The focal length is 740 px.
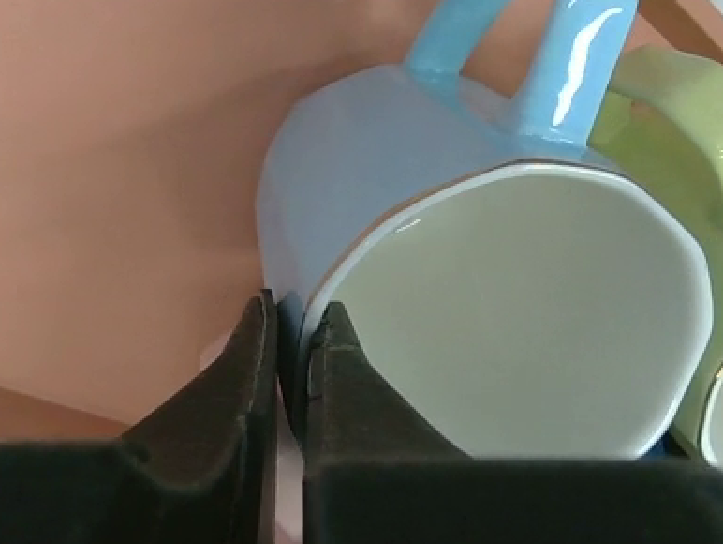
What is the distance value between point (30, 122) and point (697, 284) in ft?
0.550

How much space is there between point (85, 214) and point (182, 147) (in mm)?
35

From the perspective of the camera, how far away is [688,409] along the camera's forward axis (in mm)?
168

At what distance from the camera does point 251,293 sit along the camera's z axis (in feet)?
0.803

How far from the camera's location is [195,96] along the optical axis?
8.10 inches

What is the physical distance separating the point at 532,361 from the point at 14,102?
14.9 cm

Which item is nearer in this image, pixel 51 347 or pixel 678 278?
pixel 678 278

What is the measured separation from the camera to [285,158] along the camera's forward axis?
177mm

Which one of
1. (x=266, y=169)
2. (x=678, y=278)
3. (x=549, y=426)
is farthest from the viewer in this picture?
(x=266, y=169)

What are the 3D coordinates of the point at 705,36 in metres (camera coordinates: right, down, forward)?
(0.108, -0.074, 0.229)

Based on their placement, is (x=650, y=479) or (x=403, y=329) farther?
(x=403, y=329)

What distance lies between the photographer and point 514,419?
16.7 cm

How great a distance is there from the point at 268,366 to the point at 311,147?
72 mm

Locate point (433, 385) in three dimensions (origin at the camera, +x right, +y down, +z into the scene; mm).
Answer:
(17, 26, 173)

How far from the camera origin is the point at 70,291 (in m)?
0.222

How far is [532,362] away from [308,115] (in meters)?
0.083

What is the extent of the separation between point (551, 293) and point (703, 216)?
3.9cm

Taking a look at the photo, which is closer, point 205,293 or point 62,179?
point 62,179

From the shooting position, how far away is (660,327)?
147 mm

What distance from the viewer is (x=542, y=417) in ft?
0.539

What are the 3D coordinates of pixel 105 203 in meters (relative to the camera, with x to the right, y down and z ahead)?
(-0.075, -0.020, 0.212)

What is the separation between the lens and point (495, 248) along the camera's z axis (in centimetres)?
17.3

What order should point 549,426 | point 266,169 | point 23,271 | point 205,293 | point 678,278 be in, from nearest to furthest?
point 678,278 → point 549,426 → point 266,169 → point 23,271 → point 205,293
